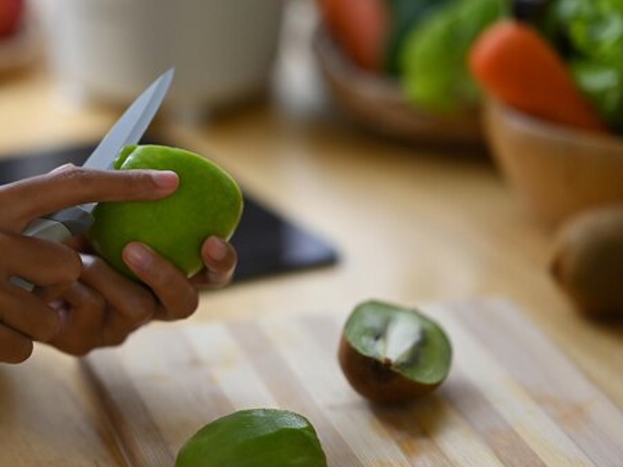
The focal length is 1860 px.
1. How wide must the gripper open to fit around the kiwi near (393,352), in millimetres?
approx. 49 mm
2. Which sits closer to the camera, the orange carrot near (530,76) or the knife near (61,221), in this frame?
the knife
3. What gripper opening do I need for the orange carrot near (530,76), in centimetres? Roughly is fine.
approx. 4 cm
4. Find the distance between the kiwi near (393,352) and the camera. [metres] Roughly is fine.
approx. 0.94 m
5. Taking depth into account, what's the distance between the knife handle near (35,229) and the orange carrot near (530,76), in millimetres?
approx. 425 mm
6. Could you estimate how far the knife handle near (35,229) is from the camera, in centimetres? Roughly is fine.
approx. 87 cm
